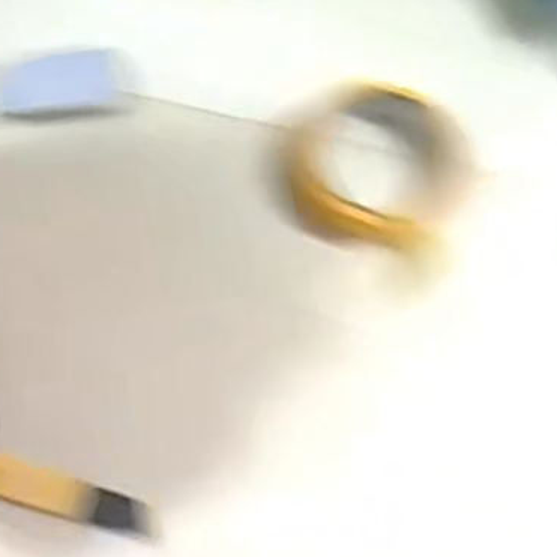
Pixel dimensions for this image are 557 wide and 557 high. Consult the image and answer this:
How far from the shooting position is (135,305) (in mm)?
545

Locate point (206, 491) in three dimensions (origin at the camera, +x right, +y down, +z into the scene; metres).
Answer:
(-0.037, 0.109, 0.521)

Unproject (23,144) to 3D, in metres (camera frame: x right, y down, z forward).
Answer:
(-0.148, -0.077, 0.567)

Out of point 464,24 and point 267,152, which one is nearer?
point 267,152

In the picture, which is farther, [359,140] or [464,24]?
[464,24]

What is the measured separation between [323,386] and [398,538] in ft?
0.28

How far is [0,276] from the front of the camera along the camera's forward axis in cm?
53.5

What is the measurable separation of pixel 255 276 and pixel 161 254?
54 mm

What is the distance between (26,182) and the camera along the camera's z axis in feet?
1.83

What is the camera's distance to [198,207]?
0.56 metres

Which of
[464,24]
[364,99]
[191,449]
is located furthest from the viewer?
[464,24]

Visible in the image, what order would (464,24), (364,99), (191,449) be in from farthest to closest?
(464,24) > (364,99) > (191,449)

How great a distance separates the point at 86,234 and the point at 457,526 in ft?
0.82

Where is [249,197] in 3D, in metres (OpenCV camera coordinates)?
(-0.016, -0.046, 0.567)

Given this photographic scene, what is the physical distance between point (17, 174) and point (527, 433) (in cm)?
32.0

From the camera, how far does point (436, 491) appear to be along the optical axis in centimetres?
53.9

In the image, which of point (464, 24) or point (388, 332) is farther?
point (464, 24)

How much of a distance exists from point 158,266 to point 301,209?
0.09 metres

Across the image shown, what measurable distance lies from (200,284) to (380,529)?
0.16 metres

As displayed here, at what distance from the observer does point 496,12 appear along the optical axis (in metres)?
0.68

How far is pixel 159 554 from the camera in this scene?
0.51m

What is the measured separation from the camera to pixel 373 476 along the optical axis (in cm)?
53.3

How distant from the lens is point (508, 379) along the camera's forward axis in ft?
1.86
